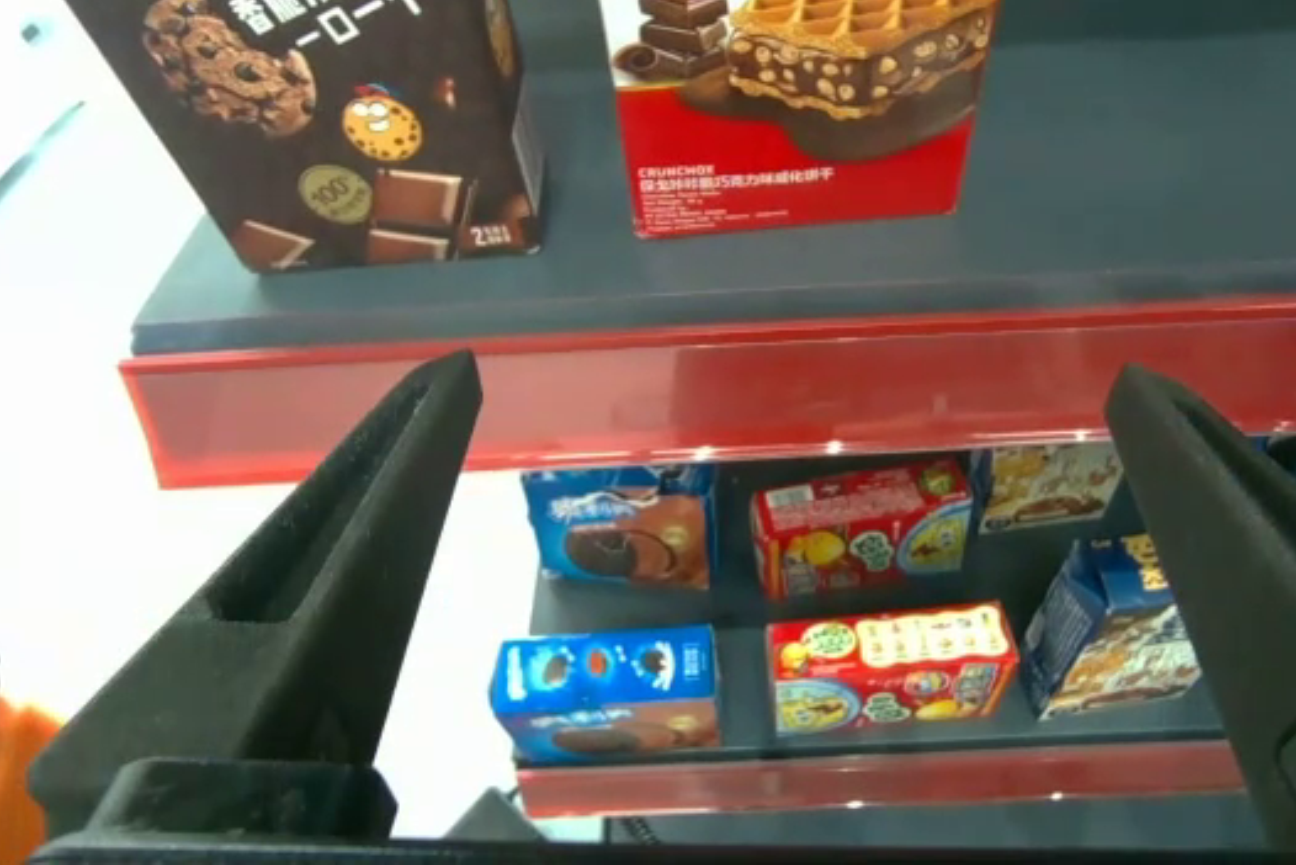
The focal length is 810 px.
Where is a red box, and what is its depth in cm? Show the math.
Location: (890, 666)
Edges: (773, 680), (1016, 656)
Apparent size = √((1016 - 773)² + (680 - 656)²) = 244 px
Real size ≈ 14.5 cm
Depth = focal length · real size / apparent size = 810 · 14.5 / 244 = 48.1 cm
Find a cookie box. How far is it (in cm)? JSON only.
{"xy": [326, 92], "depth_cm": 19.9}
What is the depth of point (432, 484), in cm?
10.7
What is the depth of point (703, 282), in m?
0.233
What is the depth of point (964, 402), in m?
0.237
